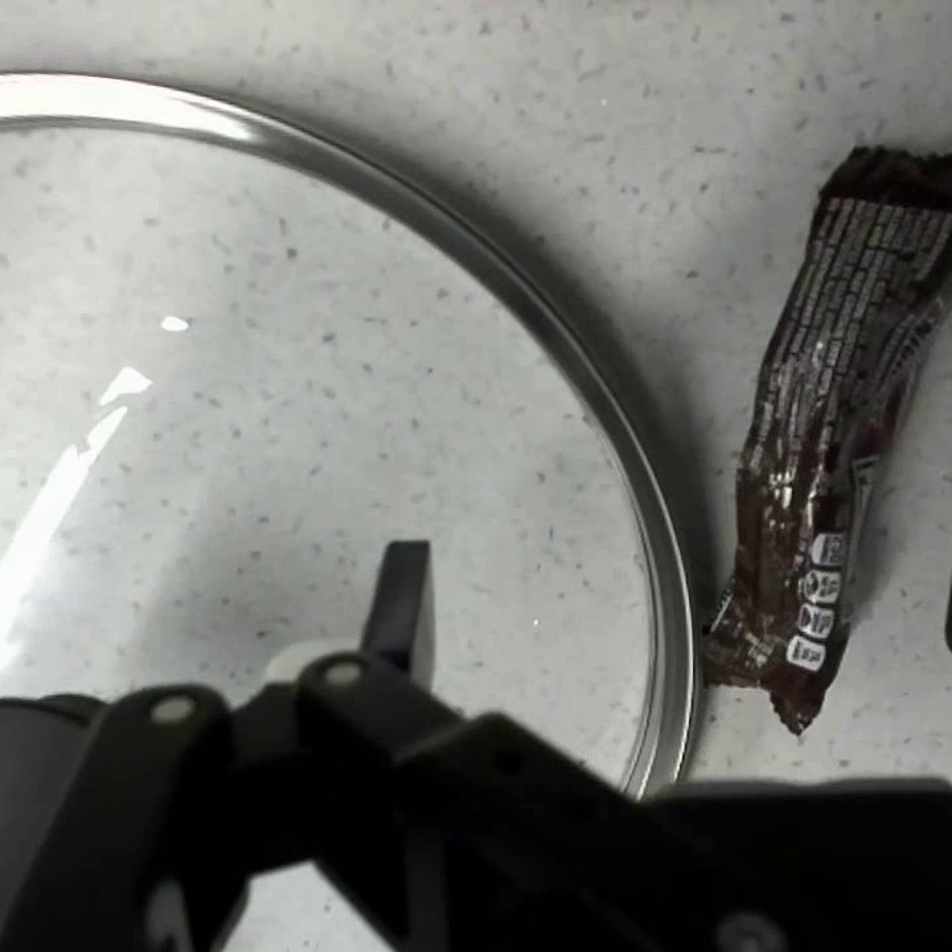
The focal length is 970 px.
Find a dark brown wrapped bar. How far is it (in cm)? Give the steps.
Pixel: (840, 423)
Opposite edges: (747, 686), (912, 153)
Size in pixels = sqrt((912 - 747)^2 + (686 - 153)^2) = 558 px
Actual size ≈ 12.0 cm
Distance from the camera = focal length * actual size / size in pixels = 970 * 12.0 / 558 = 20.9 cm
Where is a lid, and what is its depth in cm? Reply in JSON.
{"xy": [119, 266], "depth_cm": 21.6}
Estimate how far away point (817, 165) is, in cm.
20.8
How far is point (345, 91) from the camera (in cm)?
20.4
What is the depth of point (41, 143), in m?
0.21
